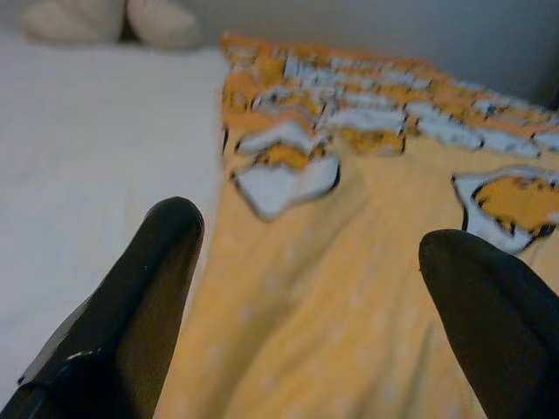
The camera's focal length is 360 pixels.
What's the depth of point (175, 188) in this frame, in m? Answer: Around 0.41 m.
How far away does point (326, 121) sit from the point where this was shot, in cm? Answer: Roughly 63 cm.
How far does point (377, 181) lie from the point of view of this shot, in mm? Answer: Somewhere near 440 mm.
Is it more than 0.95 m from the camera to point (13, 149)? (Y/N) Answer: N.
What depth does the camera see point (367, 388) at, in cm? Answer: The camera is 23 cm from point (367, 388).
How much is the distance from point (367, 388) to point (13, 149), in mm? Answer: Best guess: 497 mm.
